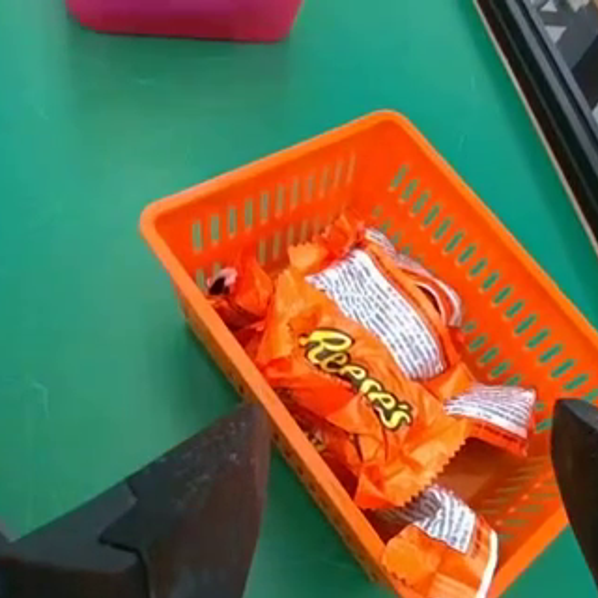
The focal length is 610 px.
How far must I push the gripper forward so the fingertips line up with the orange packet at (443, 550)?
3.7 centimeters.

In the direction the gripper is pointing, how far off is the orange-red candy packet at (331, 367)?
7.7 centimeters.

Which way is the orange-red candy packet at (331, 367) from the fingertips, left or right, and how far?
Left 1.6 centimeters.

Would the hand remain short of the orange bin at (369, 167) following a 30 centimeters forward move along its axis? Reply YES or NO.
NO.

Where does the orange packet at (443, 550) lie vertically with respect to the gripper's line of approach, according to the wrist camera?
Down 5.7 centimeters.

